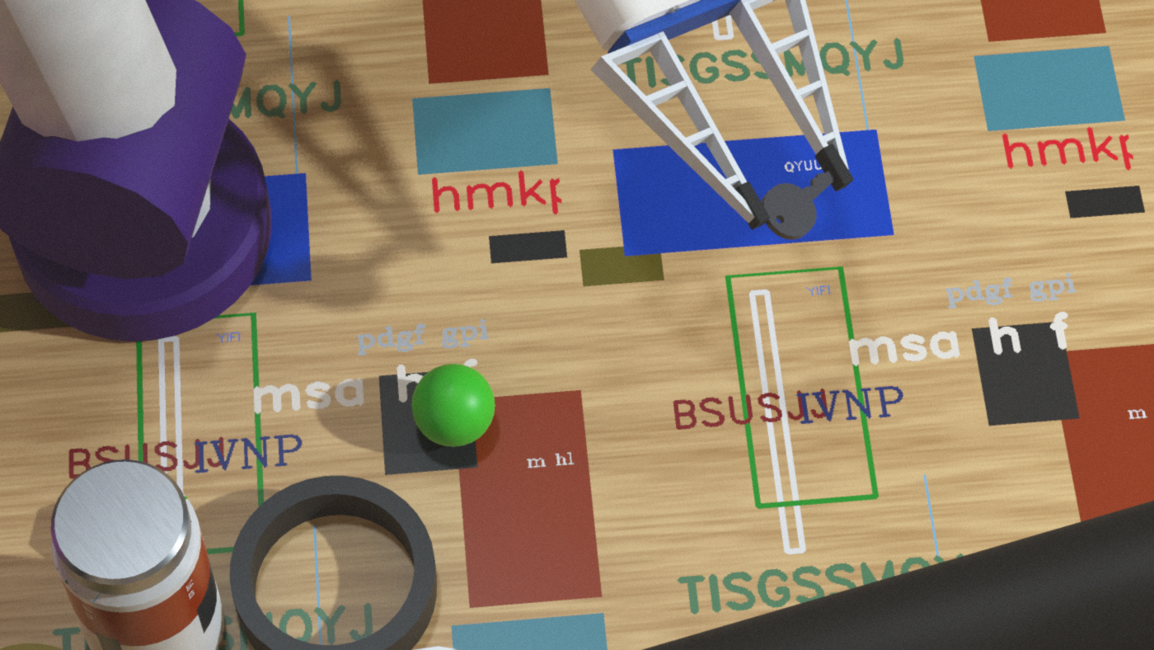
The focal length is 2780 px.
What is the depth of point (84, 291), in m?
1.35
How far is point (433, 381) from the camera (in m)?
1.32
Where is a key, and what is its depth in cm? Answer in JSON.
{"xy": [794, 206], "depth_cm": 124.8}
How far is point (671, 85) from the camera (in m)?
1.26
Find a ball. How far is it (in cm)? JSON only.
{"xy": [452, 405], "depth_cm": 131.6}
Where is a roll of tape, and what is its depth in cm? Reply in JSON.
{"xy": [326, 503], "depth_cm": 131.7}
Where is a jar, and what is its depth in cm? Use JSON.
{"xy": [135, 561], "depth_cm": 118.2}
